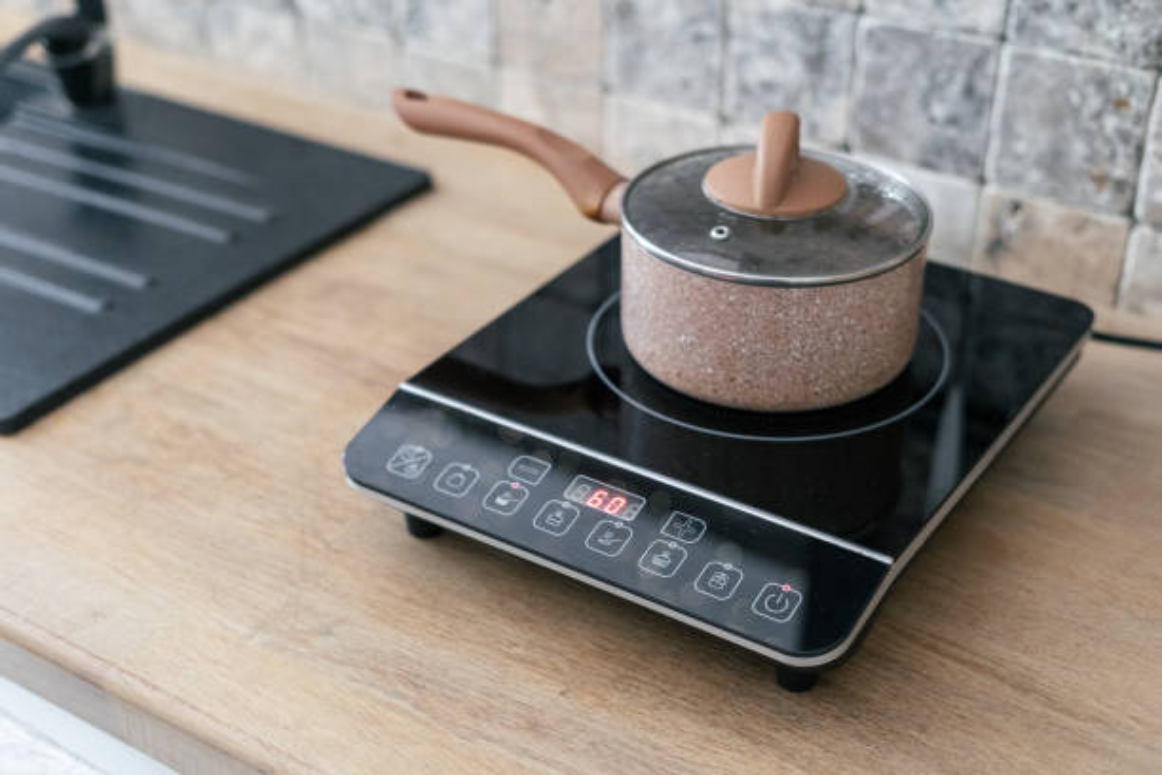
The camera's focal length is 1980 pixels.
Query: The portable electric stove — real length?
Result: 0.339 metres
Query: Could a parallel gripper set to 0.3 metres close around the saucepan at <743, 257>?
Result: Yep
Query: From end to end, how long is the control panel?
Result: 0.259 metres
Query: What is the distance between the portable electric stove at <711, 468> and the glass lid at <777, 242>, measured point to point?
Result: 0.117 metres
